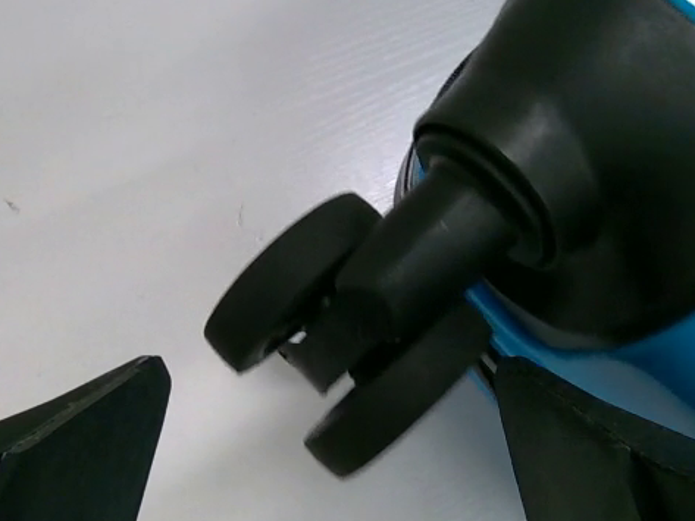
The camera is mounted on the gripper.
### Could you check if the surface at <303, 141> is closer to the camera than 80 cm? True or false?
true

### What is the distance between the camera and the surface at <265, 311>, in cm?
13.1 cm, roughly.

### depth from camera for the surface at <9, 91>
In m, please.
It's roughly 0.355 m from the lens.

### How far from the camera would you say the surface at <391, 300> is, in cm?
Roughly 11.9 cm from the viewpoint.

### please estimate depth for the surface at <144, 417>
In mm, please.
That's 132 mm.

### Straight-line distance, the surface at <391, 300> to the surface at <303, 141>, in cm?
Straight line: 24.5 cm.

